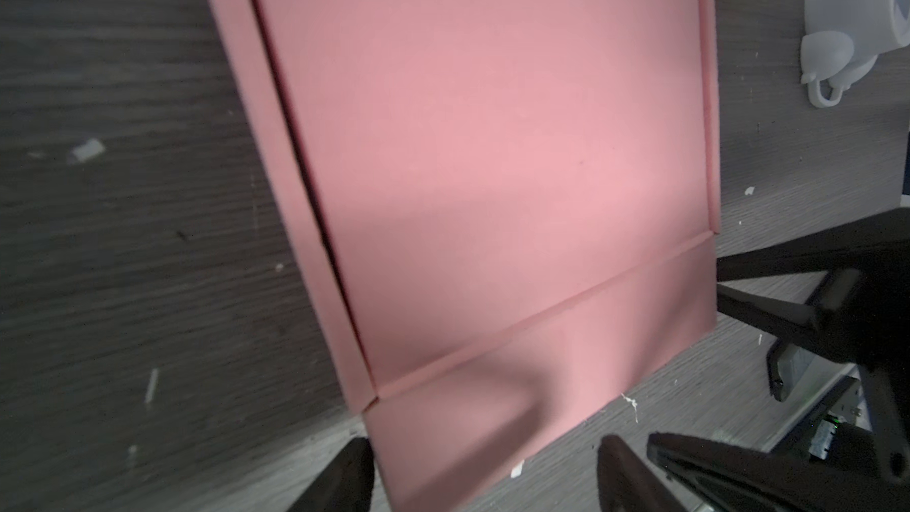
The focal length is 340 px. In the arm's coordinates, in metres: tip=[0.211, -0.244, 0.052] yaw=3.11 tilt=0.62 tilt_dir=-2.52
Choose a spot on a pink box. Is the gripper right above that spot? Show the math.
Pink box: pixel (485, 120)
Where the gripper would land: (474, 454)
Offset right in the picture ≈ 0.002 m
Offset up in the picture ≈ 0.085 m
Picture right, in the arm's axes = (cos(yaw), sin(yaw)) = (cos(3.11), sin(3.11)) = (-1.000, 0.032)
Picture up, in the arm's axes = (-sin(yaw), cos(yaw)) = (-0.032, -1.000)
Move = offset right * picture right + offset up * picture up = 0.002 * (-1.000, 0.032) + 0.085 * (-0.032, -1.000) = (-0.005, -0.085) m
New position = tip + move = (0.211, -0.244) + (-0.005, -0.085) = (0.206, -0.329) m
Length of the move = sqrt((-0.005)^2 + (-0.085)^2) = 0.085 m
Lined up (within 0.02 m)? 0.085 >= 0.02, so no
